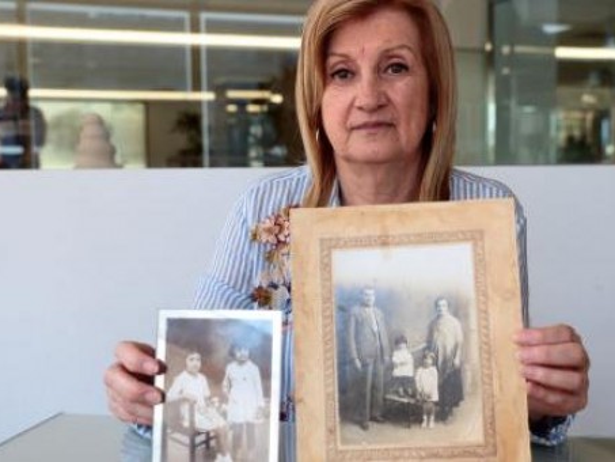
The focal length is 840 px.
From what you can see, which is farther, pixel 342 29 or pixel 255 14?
pixel 255 14

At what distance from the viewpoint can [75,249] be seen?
2.75 meters

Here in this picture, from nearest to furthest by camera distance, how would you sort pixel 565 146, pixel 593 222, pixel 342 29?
pixel 342 29 < pixel 593 222 < pixel 565 146

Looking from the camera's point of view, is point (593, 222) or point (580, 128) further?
point (580, 128)

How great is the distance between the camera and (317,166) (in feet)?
4.32

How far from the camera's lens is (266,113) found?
337cm

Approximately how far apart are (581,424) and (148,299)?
148 centimetres

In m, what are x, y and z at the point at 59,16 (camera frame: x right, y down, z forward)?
(-0.96, -0.83, 3.32)

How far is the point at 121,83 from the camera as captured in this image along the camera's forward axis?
11.2ft

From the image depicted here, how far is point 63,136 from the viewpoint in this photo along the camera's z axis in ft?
10.4

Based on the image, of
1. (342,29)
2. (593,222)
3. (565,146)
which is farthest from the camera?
(565,146)

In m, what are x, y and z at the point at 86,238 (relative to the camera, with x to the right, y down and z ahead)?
(-0.71, 0.02, 2.75)

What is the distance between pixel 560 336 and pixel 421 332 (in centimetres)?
16

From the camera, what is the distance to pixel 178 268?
272 cm

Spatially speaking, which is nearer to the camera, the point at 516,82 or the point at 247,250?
the point at 247,250

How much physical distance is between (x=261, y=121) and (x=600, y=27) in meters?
1.53

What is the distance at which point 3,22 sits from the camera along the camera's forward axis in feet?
10.7

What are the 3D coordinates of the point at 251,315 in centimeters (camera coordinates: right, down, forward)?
(-6, 9, 91)

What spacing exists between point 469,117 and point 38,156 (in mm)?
1626

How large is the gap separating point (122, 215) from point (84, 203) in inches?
5.2

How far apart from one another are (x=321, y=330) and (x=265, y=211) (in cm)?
49

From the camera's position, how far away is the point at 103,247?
2741 millimetres

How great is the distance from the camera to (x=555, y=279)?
106 inches
